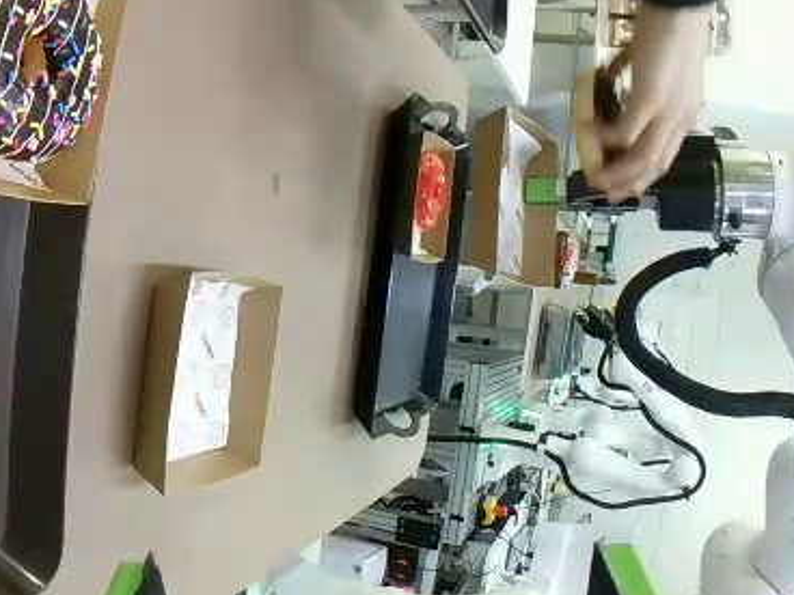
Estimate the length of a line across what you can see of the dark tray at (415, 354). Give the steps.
Physical span: about 40.8 cm
Edge pixels: (393, 432), (433, 104)
Span in pixels = sqrt((433 - 393)^2 + (432 - 104)^2) = 330 px
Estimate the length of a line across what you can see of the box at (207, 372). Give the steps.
Physical span: about 15.1 cm
Edge pixels: (194, 487), (219, 273)
Span in pixels = sqrt((219 - 194)^2 + (487 - 273)^2) = 215 px
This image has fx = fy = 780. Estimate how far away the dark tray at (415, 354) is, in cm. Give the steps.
Distance from the camera = focal length * physical span / span in pixels = 780 * 40.8 / 330 = 96.4 cm
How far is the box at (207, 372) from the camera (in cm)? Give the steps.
Distance from the camera = focal length * physical span / span in pixels = 780 * 15.1 / 215 = 54.8 cm
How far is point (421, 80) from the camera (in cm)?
90.7
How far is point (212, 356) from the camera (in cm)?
56.1
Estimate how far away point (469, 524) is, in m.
2.477
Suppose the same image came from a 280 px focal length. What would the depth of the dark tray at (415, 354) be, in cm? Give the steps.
Distance from the camera = focal length * physical span / span in pixels = 280 * 40.8 / 330 = 34.6 cm
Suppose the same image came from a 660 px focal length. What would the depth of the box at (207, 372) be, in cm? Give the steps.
Distance from the camera = focal length * physical span / span in pixels = 660 * 15.1 / 215 = 46.4 cm
